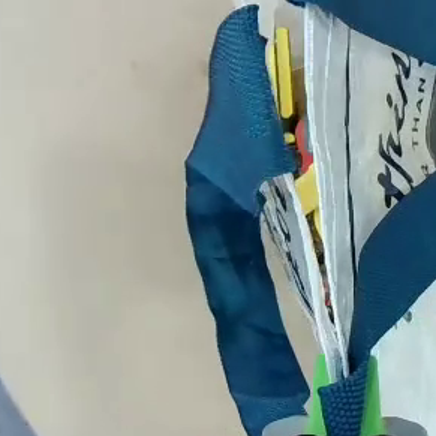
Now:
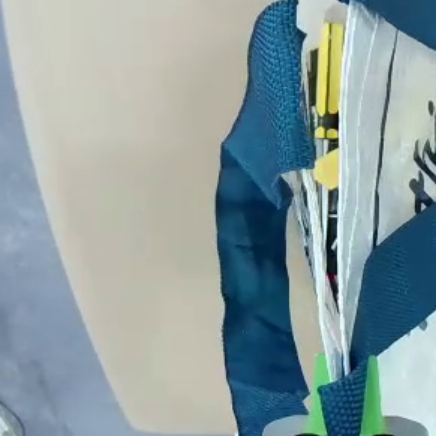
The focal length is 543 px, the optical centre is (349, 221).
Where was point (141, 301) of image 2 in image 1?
[40, 367]
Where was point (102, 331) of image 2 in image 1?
[15, 395]
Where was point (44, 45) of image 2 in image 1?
out of view
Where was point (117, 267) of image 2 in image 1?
[13, 337]
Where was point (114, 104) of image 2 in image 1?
out of view
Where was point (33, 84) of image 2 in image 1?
out of view
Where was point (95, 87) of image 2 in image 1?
out of view
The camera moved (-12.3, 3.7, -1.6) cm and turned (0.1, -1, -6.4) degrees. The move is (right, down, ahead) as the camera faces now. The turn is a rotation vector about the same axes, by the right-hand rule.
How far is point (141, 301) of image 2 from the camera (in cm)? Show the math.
Same point in image 1: (40, 367)
Lens distortion: too large to triangulate
Estimated depth ~ 52.1 cm
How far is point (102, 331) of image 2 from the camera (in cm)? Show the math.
Same point in image 1: (15, 395)
Lens distortion: too large to triangulate
Estimated depth ~ 53.6 cm
